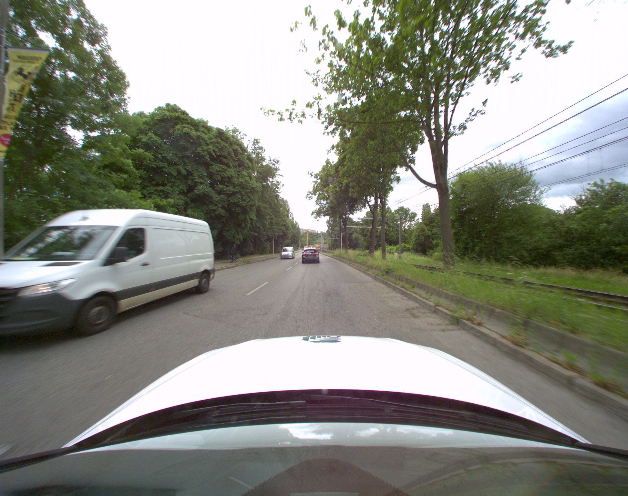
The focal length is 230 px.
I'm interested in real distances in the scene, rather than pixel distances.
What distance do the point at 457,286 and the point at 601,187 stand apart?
17373mm

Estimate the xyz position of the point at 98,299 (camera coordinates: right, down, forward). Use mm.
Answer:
(-4161, 991, 4443)

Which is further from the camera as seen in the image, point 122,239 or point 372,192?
point 372,192

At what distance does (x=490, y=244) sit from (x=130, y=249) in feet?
96.3

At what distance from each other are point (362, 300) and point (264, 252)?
42.1m

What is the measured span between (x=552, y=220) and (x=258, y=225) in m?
31.0

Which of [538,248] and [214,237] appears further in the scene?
[538,248]

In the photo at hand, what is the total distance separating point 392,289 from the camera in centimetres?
833

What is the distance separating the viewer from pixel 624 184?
1391 cm

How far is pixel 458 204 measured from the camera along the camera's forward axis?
85.1 feet

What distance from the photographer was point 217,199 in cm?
2178

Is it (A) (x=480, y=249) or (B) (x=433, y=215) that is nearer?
(A) (x=480, y=249)

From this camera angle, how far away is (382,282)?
9.86m

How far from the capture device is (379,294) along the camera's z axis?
7.41 m

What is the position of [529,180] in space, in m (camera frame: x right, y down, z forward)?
(17.52, -5.43, 19.55)

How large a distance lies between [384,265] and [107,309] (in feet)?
34.0

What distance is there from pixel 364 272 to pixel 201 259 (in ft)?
30.0

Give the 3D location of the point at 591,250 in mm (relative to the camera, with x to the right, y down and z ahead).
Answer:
(17833, 249, 15351)

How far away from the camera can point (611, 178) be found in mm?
14622

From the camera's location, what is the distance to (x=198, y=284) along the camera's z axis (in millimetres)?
8078

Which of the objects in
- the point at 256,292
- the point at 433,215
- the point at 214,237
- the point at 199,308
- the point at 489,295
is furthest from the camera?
the point at 433,215

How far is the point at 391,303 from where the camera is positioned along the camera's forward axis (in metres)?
6.38

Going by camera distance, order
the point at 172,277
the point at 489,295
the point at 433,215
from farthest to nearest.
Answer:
the point at 433,215 > the point at 172,277 > the point at 489,295
